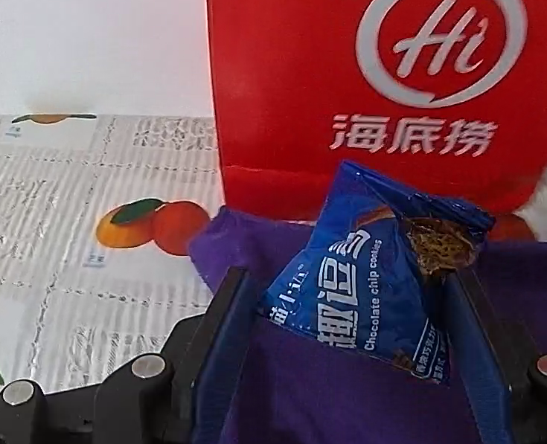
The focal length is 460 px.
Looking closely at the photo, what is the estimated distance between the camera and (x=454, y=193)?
0.288 meters

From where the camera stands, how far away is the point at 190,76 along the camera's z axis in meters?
0.356

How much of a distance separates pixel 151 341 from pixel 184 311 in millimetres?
28

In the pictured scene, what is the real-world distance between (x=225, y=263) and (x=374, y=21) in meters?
0.155

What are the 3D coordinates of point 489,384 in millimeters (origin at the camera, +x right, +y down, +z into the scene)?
(38, 31, 73)

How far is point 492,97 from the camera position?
22.0 cm

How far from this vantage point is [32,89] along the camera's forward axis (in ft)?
1.207

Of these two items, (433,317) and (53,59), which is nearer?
(433,317)

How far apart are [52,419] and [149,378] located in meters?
0.022

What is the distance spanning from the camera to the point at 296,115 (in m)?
0.241

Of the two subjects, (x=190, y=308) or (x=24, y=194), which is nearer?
(x=190, y=308)

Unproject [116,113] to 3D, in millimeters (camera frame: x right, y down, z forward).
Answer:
(-144, -93, 387)

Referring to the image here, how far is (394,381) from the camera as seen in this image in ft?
0.786

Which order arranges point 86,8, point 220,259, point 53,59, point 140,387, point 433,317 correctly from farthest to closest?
point 53,59 → point 86,8 → point 220,259 → point 433,317 → point 140,387

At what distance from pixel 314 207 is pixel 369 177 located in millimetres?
168

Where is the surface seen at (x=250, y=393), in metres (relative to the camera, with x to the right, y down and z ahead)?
(-0.013, 0.084, 0.214)

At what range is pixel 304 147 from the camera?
0.261 metres

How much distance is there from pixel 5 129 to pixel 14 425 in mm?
385

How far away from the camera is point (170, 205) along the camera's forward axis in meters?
0.329

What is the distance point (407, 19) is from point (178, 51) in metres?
0.208

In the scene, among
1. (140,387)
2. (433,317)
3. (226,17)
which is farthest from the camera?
(226,17)

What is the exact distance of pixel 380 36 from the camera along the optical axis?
19.5 centimetres
